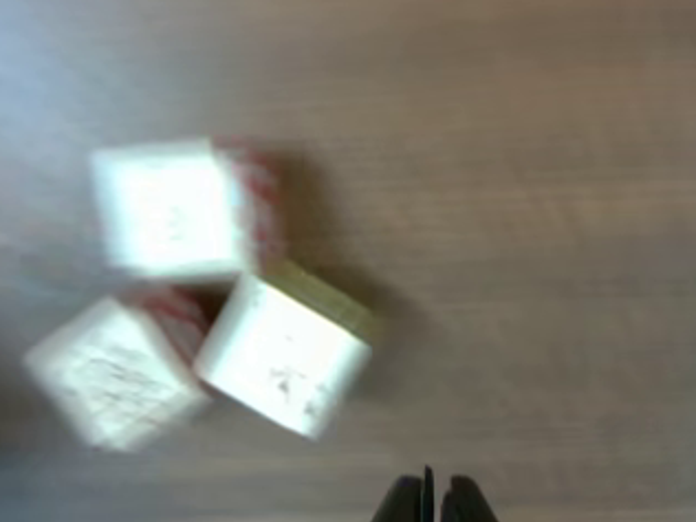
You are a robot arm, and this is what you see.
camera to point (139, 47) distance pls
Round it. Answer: 0.20m
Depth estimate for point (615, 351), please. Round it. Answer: 0.20m
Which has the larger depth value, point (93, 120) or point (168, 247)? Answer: point (93, 120)
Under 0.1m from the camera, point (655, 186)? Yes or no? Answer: no
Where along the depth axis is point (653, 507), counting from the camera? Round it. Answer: 0.20m
